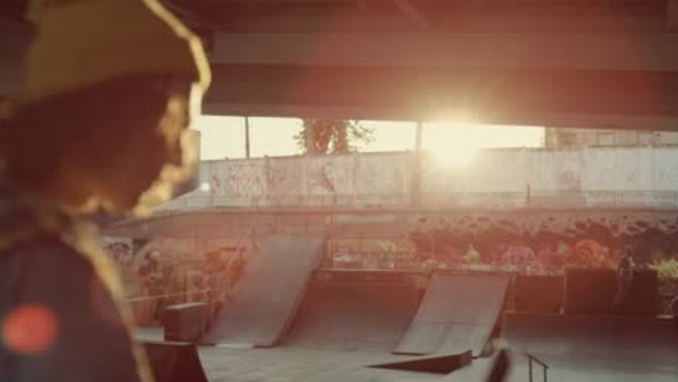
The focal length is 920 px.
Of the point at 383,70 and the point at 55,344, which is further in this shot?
the point at 383,70

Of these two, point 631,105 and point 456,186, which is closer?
point 631,105

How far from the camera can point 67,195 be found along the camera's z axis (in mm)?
1434

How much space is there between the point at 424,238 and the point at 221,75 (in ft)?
90.5

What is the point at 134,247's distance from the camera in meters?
39.6

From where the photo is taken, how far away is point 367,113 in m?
16.3

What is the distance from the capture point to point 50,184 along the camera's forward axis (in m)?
1.41

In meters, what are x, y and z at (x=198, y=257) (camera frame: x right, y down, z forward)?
(-5.18, 2.46, 34.02)

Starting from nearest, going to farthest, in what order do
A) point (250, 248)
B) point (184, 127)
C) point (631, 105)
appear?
point (184, 127), point (631, 105), point (250, 248)

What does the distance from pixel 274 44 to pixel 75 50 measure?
1237 cm

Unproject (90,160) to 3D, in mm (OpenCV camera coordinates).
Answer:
(-385, -47, 1430)

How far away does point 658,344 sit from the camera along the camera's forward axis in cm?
1813

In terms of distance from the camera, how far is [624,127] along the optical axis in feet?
53.5

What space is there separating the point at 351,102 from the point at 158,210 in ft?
115

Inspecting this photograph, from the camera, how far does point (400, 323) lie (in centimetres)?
2287

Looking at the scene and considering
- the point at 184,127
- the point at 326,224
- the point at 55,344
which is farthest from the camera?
the point at 326,224

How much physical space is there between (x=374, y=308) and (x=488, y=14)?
494 inches

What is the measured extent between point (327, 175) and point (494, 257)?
11187 millimetres

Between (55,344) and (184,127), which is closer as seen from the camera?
(55,344)

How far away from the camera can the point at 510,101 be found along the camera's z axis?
1464 centimetres

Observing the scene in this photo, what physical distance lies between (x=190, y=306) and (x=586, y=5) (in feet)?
45.0

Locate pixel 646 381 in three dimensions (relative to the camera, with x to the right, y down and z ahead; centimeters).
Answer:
(527, 326, 1586)

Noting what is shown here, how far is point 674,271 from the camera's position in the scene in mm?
30887
